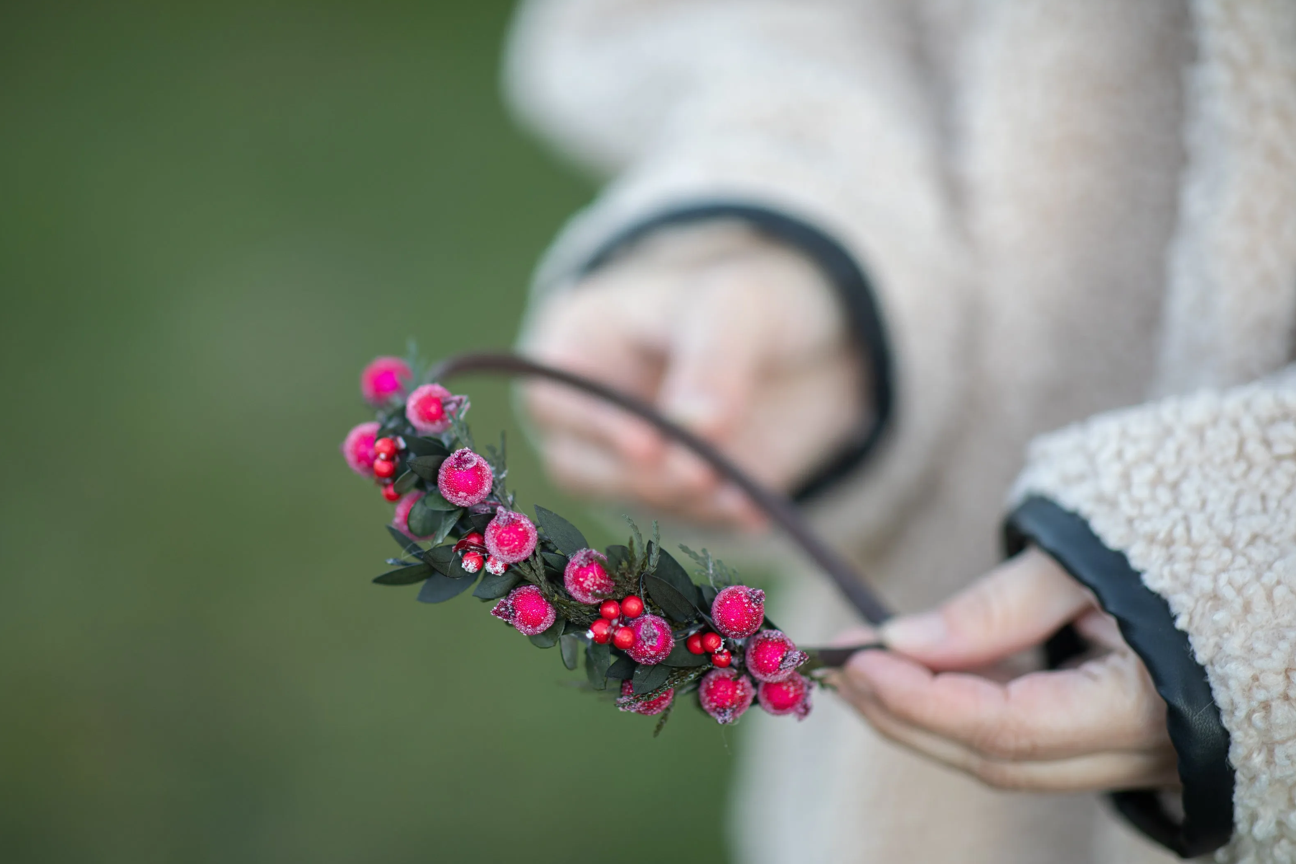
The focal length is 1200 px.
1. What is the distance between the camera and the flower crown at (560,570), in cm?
30 centimetres
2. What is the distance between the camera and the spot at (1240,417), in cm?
32 centimetres
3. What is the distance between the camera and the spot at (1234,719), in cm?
30 centimetres
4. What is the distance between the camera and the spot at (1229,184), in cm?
36 centimetres
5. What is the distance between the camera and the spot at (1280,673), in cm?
30 centimetres
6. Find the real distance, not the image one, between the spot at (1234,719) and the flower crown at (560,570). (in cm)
17 centimetres
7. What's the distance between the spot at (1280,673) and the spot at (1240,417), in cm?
7 centimetres
